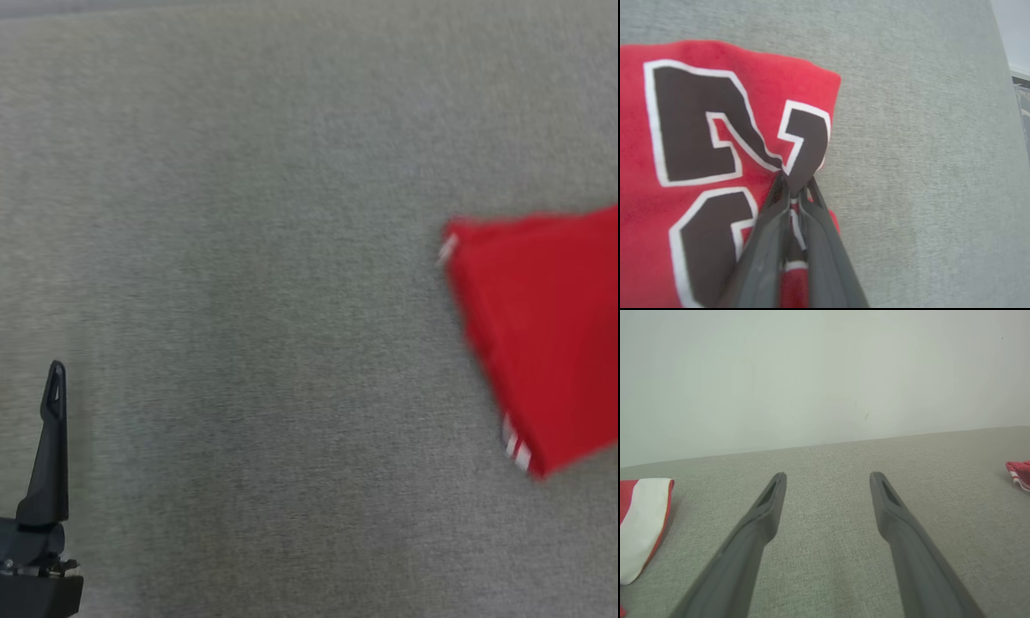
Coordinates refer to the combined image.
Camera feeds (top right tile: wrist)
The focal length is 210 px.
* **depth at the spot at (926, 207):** 14 centimetres.
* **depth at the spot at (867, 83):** 14 centimetres.
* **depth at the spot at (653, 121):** 8 centimetres.
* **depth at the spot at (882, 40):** 16 centimetres.
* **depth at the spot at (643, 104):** 8 centimetres.
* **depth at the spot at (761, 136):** 10 centimetres.
